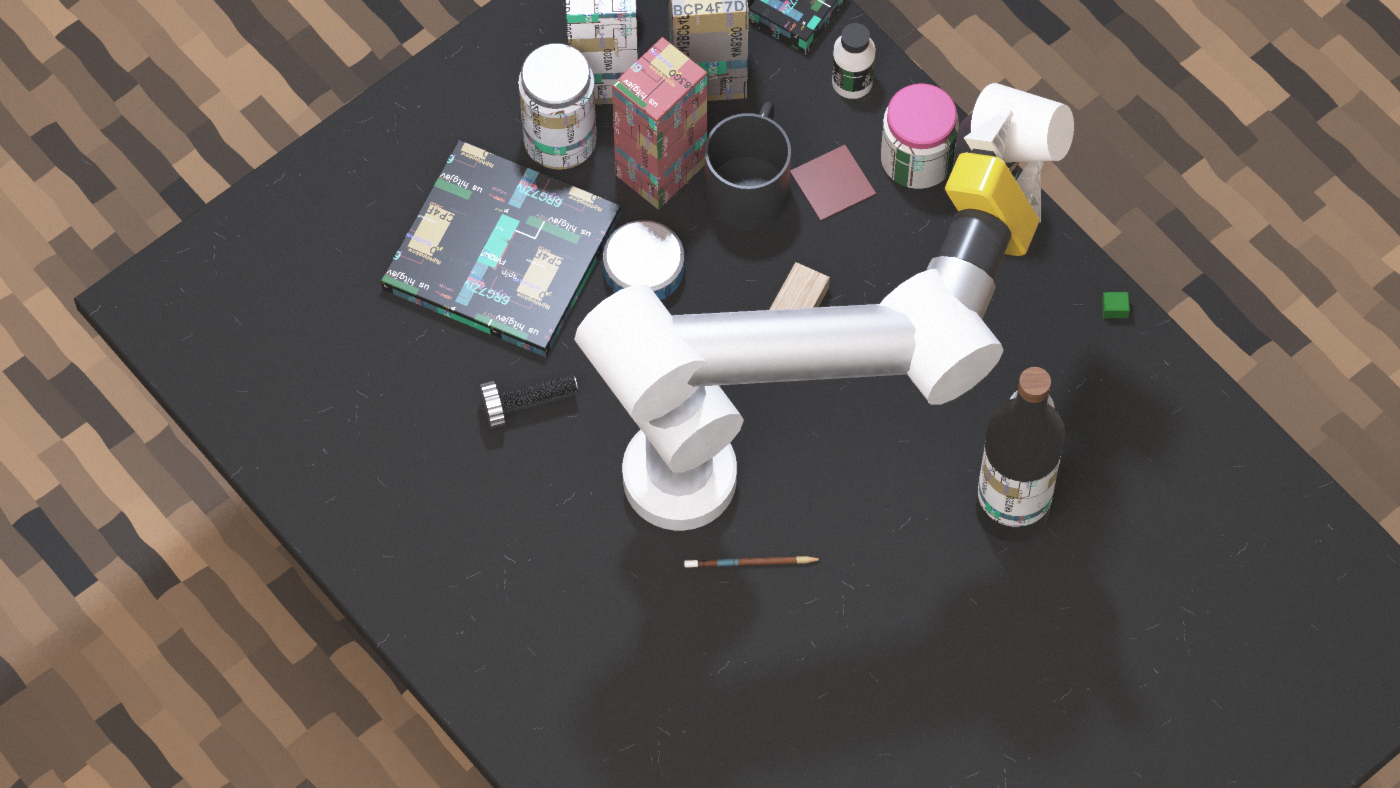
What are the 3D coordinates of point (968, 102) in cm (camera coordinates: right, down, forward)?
(33.9, -36.8, 489.0)

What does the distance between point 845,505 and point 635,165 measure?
428 mm

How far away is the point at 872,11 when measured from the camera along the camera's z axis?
4947 millimetres

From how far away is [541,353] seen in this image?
13.258 ft

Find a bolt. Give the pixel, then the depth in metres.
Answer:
(522, 397), 3.990 metres

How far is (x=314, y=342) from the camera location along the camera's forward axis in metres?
4.05

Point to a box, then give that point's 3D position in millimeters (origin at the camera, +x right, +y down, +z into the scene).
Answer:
[501, 248], at (-209, -153, 4076)

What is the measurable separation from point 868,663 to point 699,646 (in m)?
0.17

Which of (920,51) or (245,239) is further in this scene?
(920,51)

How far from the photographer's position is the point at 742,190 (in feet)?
13.22

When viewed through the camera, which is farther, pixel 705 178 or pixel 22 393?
pixel 22 393

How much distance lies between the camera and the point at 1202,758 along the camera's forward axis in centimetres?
385.5

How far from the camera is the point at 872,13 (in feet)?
16.23

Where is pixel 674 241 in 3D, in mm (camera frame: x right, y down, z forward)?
(-27, -160, 4064)

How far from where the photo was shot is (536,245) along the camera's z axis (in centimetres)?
407.8

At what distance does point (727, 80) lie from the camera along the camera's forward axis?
414.0 cm

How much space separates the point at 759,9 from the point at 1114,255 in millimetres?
793

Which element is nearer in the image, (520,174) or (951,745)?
(951,745)

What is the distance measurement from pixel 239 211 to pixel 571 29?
1.347ft
